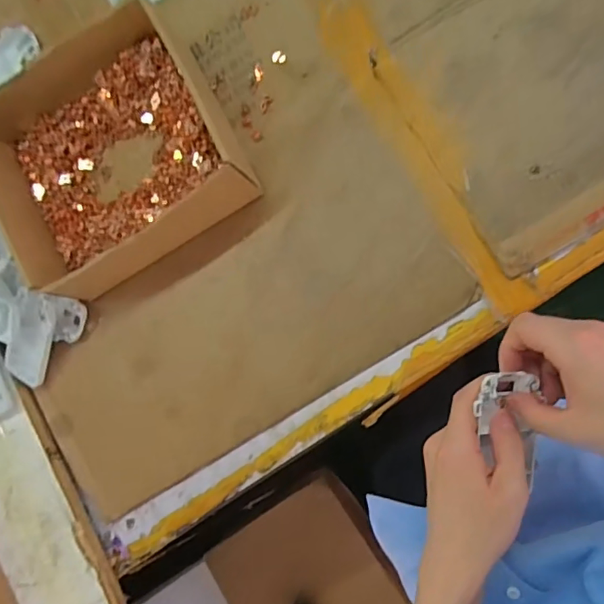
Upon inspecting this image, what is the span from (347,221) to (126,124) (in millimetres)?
238

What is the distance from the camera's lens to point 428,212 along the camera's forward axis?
17.24 inches

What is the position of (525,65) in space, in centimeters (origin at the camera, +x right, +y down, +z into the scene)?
(18.8, -19.3, 42.0)

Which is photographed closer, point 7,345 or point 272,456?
point 272,456

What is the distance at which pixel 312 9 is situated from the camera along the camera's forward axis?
49.8cm

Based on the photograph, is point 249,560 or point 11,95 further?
point 249,560

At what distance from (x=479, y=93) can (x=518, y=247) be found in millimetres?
134

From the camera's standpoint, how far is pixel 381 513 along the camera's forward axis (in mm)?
491

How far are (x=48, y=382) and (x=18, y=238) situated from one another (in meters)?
0.147

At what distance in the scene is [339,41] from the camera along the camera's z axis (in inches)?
19.03

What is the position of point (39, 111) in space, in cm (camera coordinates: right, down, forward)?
(-23.5, -17.1, 54.0)

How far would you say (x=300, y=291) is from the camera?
47.0 centimetres

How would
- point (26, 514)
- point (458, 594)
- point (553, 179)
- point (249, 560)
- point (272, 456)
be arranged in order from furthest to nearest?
point (249, 560)
point (26, 514)
point (272, 456)
point (553, 179)
point (458, 594)

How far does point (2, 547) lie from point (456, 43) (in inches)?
24.84

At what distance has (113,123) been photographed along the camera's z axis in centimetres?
54.2

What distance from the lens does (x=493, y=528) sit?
0.299m

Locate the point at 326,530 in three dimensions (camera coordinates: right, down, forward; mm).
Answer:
(44, 394, 828)

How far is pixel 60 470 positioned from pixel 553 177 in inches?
20.94

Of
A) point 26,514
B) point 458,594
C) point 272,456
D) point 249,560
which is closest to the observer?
point 458,594

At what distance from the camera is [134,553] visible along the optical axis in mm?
504

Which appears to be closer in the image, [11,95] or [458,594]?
[458,594]

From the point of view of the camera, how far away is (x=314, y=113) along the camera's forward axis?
19.12 inches

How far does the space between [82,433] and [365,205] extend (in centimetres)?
36.0
